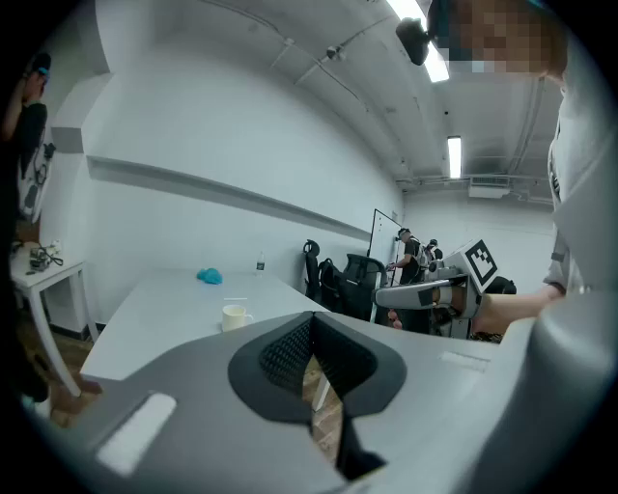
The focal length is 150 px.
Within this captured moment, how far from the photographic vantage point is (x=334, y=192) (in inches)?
74.99

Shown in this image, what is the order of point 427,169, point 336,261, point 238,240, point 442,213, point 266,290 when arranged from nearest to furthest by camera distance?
1. point 266,290
2. point 238,240
3. point 336,261
4. point 427,169
5. point 442,213

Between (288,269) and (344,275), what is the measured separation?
870 millimetres

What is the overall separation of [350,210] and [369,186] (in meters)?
0.821

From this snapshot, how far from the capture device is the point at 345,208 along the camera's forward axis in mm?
2080

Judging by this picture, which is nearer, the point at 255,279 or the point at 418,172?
the point at 255,279

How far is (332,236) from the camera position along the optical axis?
2165 mm

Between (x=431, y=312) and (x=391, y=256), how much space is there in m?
2.662

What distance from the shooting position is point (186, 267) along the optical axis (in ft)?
3.359

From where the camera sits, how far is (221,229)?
1196mm

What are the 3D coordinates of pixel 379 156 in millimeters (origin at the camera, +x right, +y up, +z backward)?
(1473, 1879, -2655)

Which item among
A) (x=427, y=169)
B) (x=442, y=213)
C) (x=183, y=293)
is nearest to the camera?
(x=183, y=293)

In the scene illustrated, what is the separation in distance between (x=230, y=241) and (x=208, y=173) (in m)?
0.625

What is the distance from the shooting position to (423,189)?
352.5 cm

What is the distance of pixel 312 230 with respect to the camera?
1.893m

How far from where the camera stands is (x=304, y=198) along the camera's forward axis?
1587 millimetres

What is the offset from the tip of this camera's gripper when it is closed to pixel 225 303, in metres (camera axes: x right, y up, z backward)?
(-0.432, -0.239, -0.528)

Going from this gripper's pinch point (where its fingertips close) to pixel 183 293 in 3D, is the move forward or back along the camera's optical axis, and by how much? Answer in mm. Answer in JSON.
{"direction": "forward", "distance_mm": 483}

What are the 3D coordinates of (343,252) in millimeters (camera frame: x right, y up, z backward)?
(543, -123, -2385)

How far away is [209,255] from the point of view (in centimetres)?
114.3

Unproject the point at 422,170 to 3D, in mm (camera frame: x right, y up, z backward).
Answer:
(2793, 1870, -2883)

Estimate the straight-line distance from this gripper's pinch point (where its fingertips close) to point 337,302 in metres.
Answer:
1.444

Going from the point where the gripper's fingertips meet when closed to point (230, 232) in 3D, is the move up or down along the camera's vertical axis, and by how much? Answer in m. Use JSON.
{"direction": "up", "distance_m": 0.173}

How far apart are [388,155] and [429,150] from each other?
0.889m

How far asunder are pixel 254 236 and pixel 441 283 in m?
1.463

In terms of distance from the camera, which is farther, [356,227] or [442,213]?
[442,213]

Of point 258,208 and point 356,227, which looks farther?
point 356,227
